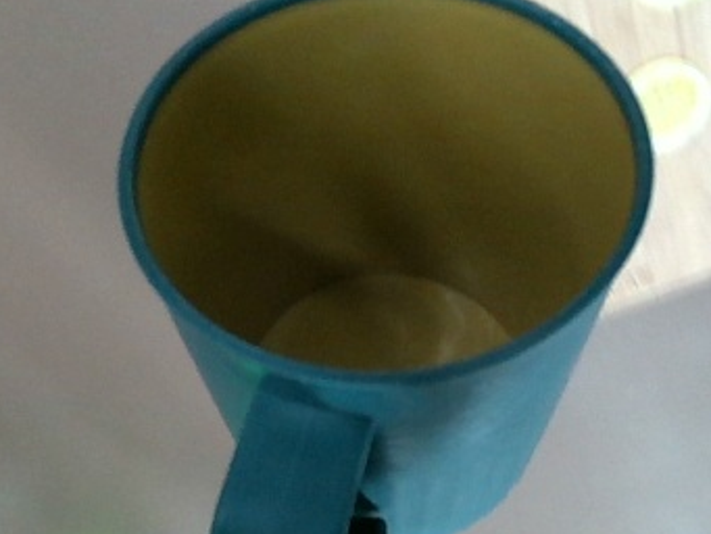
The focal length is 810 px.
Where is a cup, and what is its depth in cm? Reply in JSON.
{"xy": [384, 174], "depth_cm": 18.3}
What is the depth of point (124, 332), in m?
0.618
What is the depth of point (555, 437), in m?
0.754
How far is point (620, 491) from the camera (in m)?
0.826
